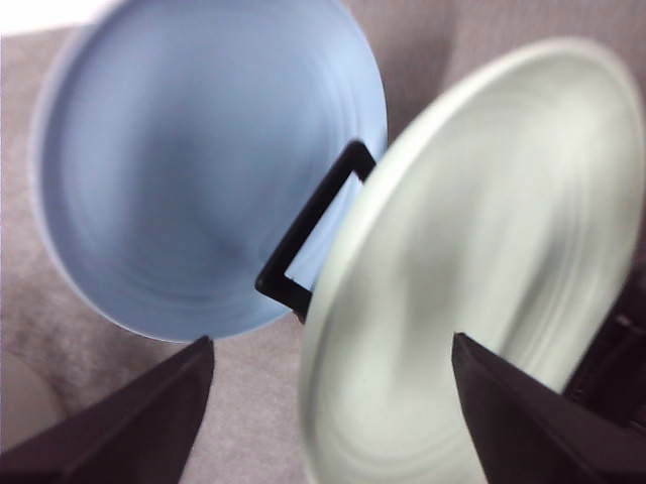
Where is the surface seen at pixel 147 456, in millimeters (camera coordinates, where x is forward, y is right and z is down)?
(88, -35, 41)

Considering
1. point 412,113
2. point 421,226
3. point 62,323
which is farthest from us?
point 62,323

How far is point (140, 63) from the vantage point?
0.666 ft

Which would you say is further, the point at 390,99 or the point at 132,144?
the point at 390,99

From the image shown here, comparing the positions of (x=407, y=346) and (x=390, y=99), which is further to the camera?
(x=390, y=99)

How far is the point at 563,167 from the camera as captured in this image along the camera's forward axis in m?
0.204

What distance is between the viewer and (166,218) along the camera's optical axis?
24.2 cm

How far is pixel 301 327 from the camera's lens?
320mm

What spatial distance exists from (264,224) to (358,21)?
0.218 metres

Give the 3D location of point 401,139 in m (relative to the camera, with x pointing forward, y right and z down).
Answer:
(0.122, 0.019, -0.027)

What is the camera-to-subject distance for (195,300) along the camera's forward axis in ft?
0.857

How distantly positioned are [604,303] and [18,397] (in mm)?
369

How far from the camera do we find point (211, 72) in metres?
0.230

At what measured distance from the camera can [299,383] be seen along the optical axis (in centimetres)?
12.3

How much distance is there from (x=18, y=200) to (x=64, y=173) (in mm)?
358

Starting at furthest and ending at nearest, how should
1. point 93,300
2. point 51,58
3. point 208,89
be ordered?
point 51,58
point 208,89
point 93,300

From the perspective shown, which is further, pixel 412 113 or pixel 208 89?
pixel 412 113

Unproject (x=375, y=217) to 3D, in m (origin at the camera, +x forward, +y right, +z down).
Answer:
(0.116, 0.011, -0.006)

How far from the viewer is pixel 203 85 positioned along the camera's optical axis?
231 millimetres

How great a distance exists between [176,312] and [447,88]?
0.812ft

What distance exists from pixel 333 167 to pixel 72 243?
13.7 centimetres

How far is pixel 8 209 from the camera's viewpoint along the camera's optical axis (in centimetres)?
47.8

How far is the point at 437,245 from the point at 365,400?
6.1cm
